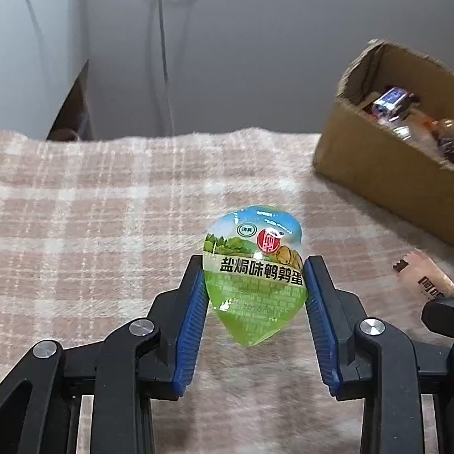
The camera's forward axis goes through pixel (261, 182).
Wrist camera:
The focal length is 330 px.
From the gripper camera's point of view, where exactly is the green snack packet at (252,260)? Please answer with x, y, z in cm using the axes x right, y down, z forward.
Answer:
[-0.1, 2.7, 10.9]
